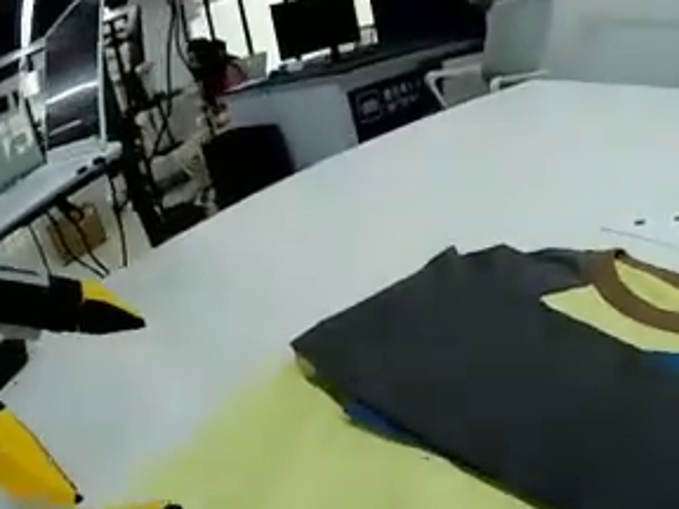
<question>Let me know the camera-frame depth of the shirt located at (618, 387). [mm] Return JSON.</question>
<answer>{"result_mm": 206}</answer>
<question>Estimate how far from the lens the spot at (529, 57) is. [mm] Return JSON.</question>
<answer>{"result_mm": 1909}</answer>
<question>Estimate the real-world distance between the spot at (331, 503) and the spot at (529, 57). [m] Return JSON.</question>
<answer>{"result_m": 2.11}</answer>
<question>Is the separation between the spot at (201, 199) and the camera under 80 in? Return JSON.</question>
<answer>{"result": false}</answer>
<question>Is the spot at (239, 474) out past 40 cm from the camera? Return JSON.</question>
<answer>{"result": false}</answer>
